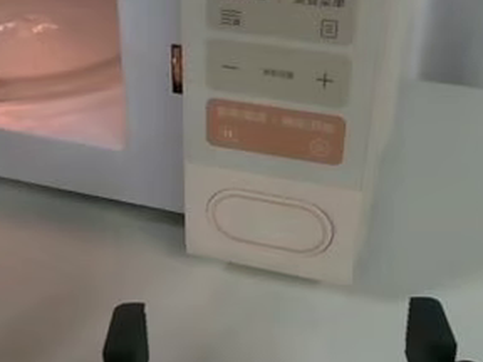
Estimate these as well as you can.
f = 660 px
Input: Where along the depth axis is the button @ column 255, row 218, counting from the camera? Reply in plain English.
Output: The button @ column 255, row 218 sits about 298 mm away.
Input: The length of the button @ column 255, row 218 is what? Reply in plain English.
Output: It's 58 mm long.
